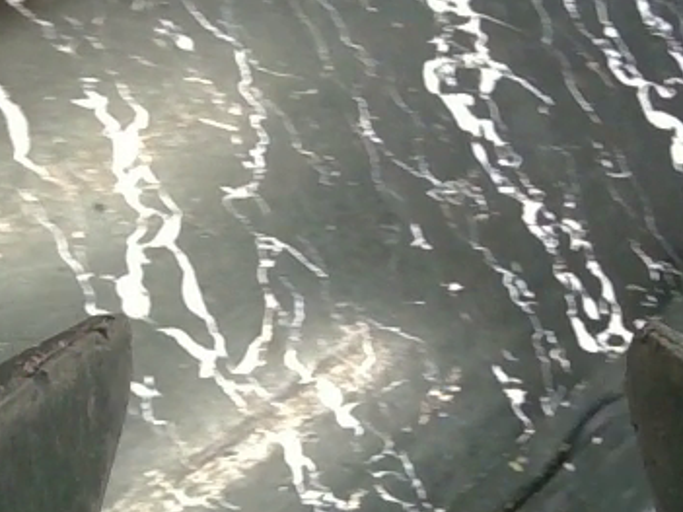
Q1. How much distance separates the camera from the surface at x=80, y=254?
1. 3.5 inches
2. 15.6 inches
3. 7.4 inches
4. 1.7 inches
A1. 2

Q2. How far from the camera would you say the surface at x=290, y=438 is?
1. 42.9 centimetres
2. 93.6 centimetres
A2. 1

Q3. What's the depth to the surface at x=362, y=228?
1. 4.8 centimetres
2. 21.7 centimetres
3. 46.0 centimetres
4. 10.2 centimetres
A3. 3

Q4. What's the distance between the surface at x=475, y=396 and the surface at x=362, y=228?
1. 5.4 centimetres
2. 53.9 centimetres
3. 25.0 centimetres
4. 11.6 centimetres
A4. 4

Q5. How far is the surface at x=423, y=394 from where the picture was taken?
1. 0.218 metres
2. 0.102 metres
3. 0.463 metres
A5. 3

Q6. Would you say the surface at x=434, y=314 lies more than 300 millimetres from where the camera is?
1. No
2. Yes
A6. 2

